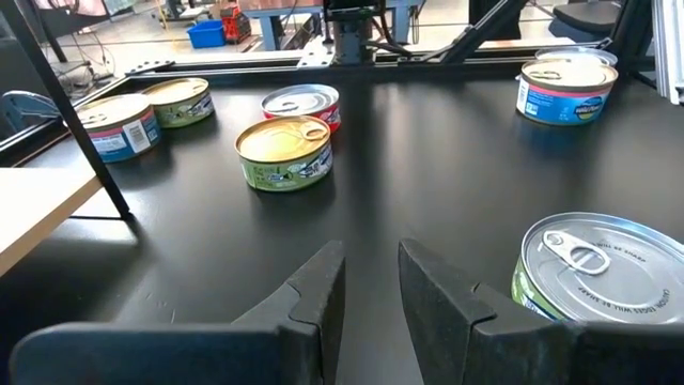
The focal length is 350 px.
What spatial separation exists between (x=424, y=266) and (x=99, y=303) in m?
0.227

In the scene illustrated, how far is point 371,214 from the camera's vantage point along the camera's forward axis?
0.266 meters

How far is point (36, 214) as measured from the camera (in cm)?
22.5

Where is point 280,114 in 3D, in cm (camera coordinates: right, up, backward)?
(-6.5, 8.2, -35.1)

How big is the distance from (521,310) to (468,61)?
1.598 feet

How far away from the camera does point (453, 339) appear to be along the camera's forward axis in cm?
6.7

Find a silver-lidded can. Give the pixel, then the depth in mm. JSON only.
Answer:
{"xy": [593, 267], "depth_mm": 172}

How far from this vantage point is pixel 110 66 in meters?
3.590

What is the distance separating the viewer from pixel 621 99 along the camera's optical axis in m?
0.381

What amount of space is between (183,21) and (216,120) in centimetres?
537.4

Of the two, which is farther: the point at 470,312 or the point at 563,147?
the point at 563,147

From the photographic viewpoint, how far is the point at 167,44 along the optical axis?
4.151 meters

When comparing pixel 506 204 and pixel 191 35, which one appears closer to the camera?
pixel 506 204

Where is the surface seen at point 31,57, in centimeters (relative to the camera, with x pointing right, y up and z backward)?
(-19.5, 8.6, -21.4)

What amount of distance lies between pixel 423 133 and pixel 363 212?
0.138 metres

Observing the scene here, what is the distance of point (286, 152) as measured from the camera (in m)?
0.289

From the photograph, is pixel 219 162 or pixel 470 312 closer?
pixel 470 312

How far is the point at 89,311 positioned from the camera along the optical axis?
0.213 metres
